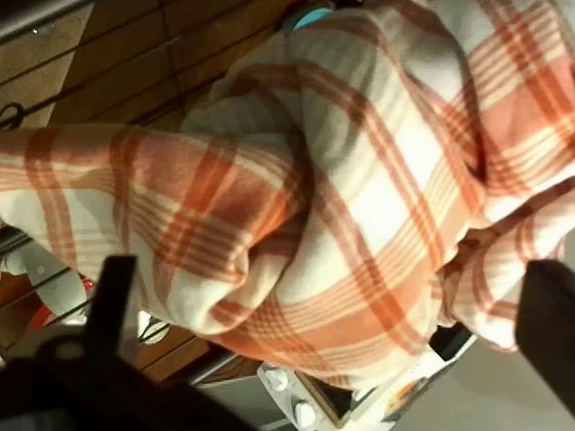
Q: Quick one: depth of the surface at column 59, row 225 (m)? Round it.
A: roughly 0.25 m
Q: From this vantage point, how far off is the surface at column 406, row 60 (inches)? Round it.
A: roughly 10 in
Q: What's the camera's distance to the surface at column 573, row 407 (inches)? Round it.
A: roughly 6 in
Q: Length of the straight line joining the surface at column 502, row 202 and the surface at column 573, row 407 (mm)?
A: roughly 154 mm
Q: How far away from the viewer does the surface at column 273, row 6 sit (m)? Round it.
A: roughly 0.72 m
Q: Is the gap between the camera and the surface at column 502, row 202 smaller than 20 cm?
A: no
